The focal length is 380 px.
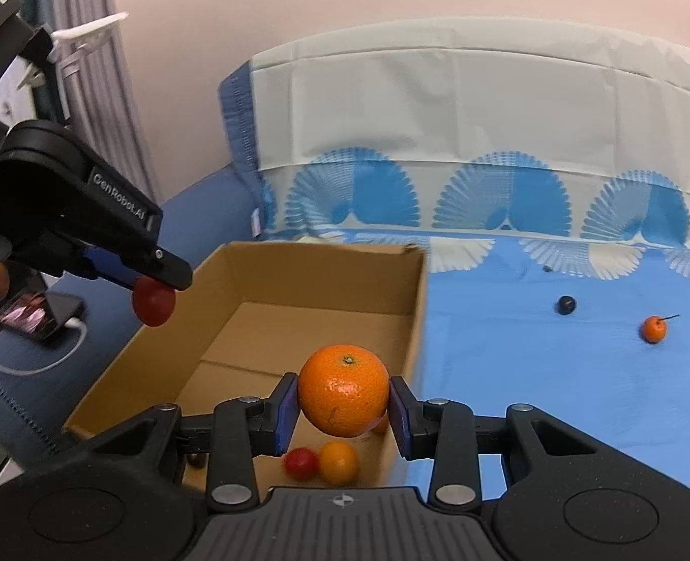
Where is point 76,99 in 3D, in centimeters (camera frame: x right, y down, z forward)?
(-60.0, -41.4, 62.6)

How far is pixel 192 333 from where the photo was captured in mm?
445

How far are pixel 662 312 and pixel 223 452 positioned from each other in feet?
2.061

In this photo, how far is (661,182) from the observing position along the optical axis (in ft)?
1.736

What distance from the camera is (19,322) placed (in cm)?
32.8

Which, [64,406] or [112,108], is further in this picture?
[112,108]

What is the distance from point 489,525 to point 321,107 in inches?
28.26

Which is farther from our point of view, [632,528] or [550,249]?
[550,249]

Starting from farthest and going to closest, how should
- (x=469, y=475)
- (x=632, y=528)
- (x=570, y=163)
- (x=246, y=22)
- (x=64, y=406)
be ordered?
1. (x=246, y=22)
2. (x=570, y=163)
3. (x=64, y=406)
4. (x=469, y=475)
5. (x=632, y=528)

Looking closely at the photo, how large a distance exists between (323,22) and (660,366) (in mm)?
901

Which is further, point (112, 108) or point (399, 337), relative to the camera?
point (112, 108)

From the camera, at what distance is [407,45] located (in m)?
0.590

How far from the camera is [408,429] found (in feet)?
0.314

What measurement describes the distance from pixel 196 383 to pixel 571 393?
0.444m

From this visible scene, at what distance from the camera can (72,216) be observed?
0.123 meters

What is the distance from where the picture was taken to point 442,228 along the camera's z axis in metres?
0.695

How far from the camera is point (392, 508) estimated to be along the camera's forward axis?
53mm

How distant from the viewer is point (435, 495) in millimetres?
57

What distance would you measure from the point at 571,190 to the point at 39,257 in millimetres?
752

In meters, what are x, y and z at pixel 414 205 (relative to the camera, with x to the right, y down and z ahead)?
(0.128, -0.139, 0.693)

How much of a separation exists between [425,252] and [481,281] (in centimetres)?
19.1

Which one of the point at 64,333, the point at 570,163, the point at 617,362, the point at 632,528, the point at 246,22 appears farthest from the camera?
the point at 246,22

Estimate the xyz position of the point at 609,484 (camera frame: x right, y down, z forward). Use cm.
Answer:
(4.8, 3.7, 4.9)
